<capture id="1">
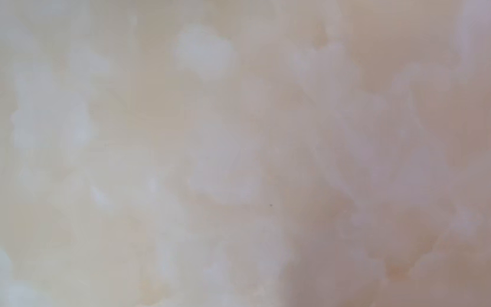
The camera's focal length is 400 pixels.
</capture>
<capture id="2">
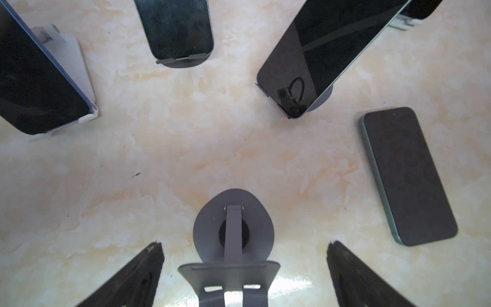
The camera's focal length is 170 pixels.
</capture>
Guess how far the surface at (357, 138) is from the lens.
Approximately 21.7 cm.
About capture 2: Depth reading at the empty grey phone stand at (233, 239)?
About 15.5 cm from the camera.
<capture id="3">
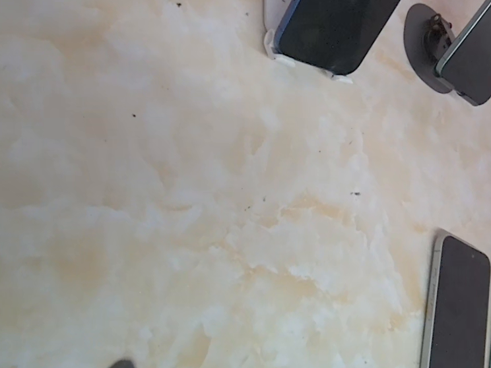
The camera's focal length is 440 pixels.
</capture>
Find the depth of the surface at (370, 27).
Somewhere near 28.7 cm.
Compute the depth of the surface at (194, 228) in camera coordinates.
I'd estimate 26.4 cm.
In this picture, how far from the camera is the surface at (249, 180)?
Approximately 28.3 cm.
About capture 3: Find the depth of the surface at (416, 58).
Its depth is about 38.0 cm.
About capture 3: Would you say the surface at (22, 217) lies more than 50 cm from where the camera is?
no
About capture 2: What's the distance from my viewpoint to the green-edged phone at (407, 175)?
Around 19.9 cm.
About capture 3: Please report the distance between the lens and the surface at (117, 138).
I'd say 25.1 cm.
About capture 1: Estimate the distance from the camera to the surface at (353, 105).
It's about 11.1 cm away.
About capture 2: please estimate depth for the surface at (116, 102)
Depth: 21.6 cm.
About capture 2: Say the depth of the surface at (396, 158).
I'd estimate 20.3 cm.
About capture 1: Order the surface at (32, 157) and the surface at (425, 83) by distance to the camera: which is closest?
It looks like the surface at (425, 83) is nearer.
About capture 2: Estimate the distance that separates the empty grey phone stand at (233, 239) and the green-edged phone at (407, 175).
That's roughly 20.9 cm.
